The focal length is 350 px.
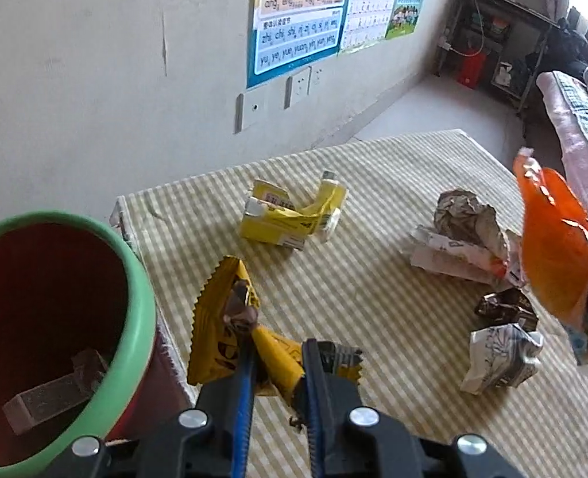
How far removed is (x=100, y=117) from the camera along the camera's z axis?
15.99 inches

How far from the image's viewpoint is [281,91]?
2.510 feet

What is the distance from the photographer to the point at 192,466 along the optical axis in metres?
0.062

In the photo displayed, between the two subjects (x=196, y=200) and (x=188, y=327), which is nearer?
(x=188, y=327)

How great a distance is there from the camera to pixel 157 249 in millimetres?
297

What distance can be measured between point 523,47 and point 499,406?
2.618m

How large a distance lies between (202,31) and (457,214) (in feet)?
1.492

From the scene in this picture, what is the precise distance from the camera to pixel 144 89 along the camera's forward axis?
1.468ft

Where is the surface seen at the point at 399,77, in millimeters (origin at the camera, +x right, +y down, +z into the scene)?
(514, -787, 1535)

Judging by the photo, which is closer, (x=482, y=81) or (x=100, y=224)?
(x=100, y=224)

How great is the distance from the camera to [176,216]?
12.94 inches

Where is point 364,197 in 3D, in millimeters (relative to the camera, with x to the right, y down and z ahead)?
(78, -46, 384)

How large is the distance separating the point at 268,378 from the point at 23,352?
377 mm

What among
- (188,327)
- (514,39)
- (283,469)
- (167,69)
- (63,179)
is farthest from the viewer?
(514,39)

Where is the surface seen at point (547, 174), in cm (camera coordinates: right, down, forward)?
(13.1, -3.6, 14.7)

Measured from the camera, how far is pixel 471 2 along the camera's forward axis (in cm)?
174.3

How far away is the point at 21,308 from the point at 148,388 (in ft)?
0.671

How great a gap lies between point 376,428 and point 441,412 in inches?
8.11

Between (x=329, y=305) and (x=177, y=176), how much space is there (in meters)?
0.441

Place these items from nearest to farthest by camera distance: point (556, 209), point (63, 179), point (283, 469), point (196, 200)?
point (556, 209)
point (283, 469)
point (196, 200)
point (63, 179)

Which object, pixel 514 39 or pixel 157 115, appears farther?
pixel 514 39

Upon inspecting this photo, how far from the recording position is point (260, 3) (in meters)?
0.540

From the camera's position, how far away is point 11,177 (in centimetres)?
32.1
